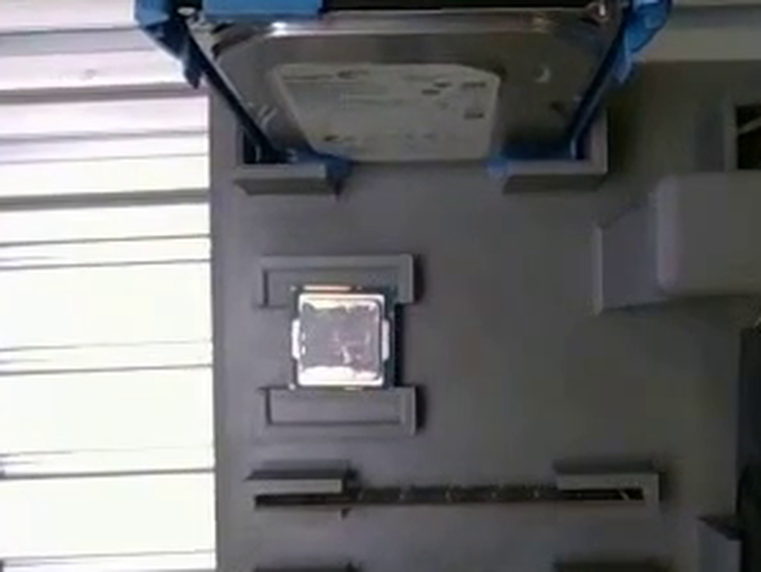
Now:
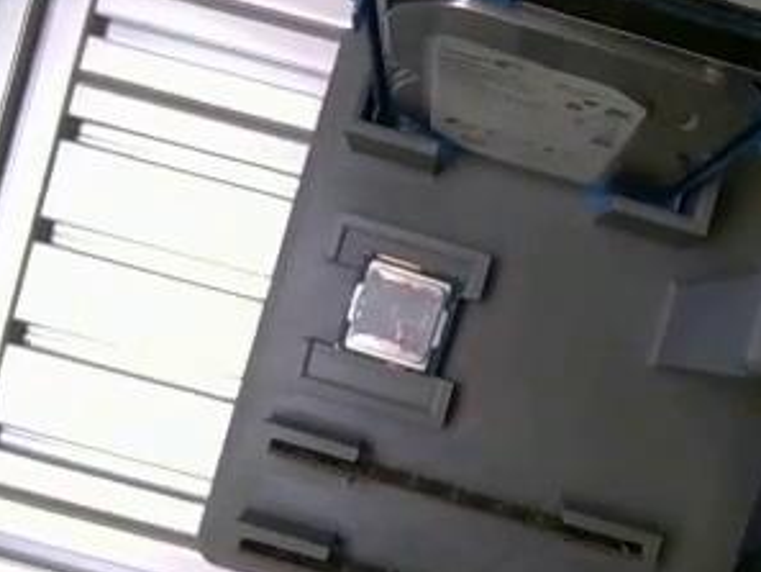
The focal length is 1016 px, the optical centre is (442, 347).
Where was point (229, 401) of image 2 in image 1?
[208, 470]
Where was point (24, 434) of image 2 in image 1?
[24, 562]
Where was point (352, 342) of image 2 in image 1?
[305, 378]
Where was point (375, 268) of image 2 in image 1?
[305, 300]
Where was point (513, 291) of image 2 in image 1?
[444, 282]
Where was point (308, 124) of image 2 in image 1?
[202, 183]
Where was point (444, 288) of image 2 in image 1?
[377, 300]
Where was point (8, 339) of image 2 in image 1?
out of view
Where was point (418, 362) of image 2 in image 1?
[375, 378]
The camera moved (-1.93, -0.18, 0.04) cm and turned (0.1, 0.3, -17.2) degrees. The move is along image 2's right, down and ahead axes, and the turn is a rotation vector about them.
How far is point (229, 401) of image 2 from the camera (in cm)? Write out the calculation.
Match in image 1: (208, 470)
Lens distortion: small
With the camera's turn undone = (208, 470) rotated by (-0.1, -0.3, 17.2) degrees = (176, 396)
Disparity in x = 176 - 229 = -53 px
Pixels from centre = 176 - 442 = -266 px
Depth = (focal length * move right - pixels from centre * move ahead) / disparity = (1016 * (-1.93) - (-266) * 0.04) / (-53) = (-1960.88 - (-10.64)) / (-53) = -1950.24 / (-53) = 36.8 cm
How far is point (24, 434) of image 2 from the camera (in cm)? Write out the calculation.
Match in image 1: (24, 562)
Lens distortion: small
With the camera's turn undone = (24, 562) rotated by (-0.1, -0.3, 17.2) degrees = (-28, 430)
Disparity in x = -28 - 24 = -52 px
Pixels from centre = -28 - 442 = -470 px
Depth = (focal length * move right - pixels from centre * move ahead) / disparity = (1016 * (-1.93) - (-470) * 0.04) / (-52) = (-1960.88 - (-18.8)) / (-52) = -1942.08 / (-52) = 37.3 cm
